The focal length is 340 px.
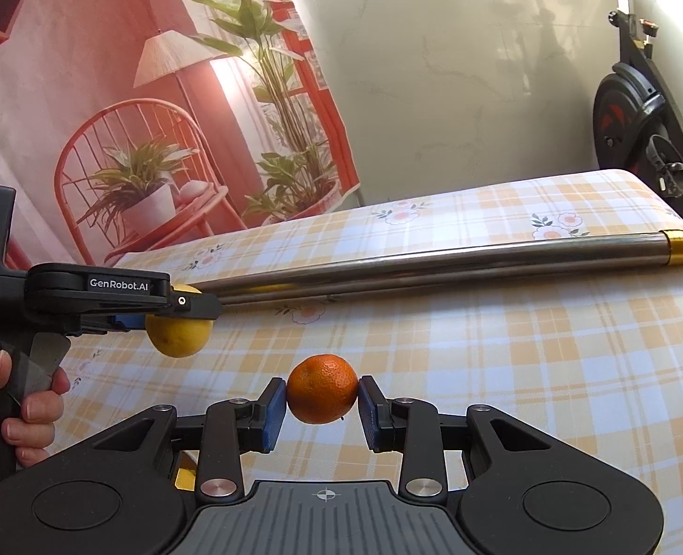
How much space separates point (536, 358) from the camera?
198 millimetres

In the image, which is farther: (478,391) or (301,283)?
(301,283)

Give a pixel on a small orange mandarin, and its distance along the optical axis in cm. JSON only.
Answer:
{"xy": [322, 388], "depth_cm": 12.7}

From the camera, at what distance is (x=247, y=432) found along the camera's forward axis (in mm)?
86

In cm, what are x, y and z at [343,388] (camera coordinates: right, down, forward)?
(0.1, 4.2, 12.9)

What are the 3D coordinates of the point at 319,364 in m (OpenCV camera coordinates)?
(-0.008, 0.034, 0.134)

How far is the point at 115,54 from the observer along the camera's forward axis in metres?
0.575

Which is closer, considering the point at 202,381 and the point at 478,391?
the point at 478,391

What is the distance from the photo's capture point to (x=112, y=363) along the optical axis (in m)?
0.341

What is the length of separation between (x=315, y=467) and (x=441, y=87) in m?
1.286

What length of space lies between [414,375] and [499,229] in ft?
0.596

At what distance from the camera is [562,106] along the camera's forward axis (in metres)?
1.021

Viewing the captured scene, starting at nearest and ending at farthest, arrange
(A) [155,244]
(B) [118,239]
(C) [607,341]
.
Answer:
1. (C) [607,341]
2. (B) [118,239]
3. (A) [155,244]

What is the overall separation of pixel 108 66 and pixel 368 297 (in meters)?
0.818

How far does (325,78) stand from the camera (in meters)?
1.067

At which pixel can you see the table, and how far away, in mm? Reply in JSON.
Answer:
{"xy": [525, 350], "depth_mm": 206}

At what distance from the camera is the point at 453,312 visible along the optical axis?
10.02 inches

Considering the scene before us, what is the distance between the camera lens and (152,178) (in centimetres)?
74.2

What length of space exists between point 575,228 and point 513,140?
1.095 meters

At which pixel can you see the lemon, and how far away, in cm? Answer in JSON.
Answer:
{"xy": [179, 336], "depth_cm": 21.8}
